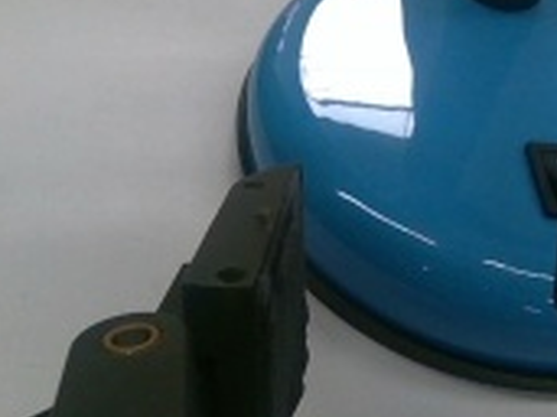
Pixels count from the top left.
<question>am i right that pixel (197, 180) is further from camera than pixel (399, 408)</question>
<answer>Yes</answer>
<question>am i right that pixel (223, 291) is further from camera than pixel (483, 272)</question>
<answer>No</answer>
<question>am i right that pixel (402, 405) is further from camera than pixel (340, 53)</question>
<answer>No</answer>
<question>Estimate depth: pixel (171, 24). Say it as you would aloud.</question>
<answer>Twenty-two centimetres</answer>
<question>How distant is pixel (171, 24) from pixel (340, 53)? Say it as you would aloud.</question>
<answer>Seven centimetres</answer>
